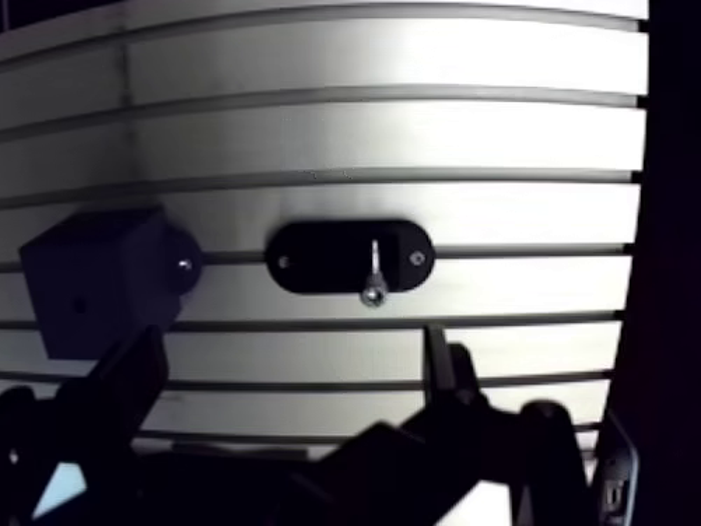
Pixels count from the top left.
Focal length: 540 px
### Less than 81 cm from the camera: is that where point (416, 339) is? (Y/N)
Y

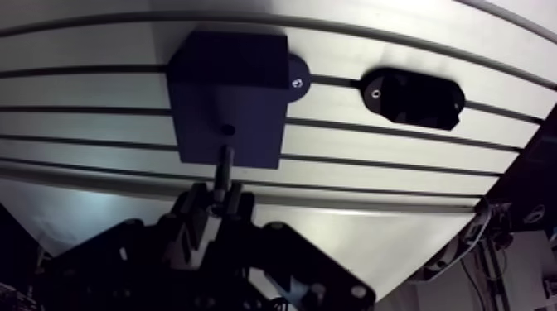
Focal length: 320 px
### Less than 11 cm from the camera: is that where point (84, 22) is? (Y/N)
N

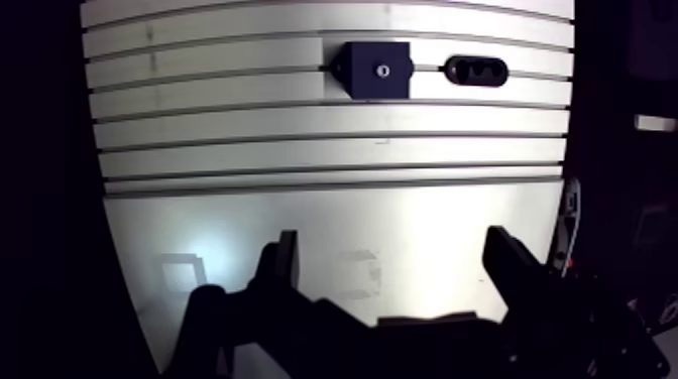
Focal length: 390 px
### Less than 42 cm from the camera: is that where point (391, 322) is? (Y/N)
N

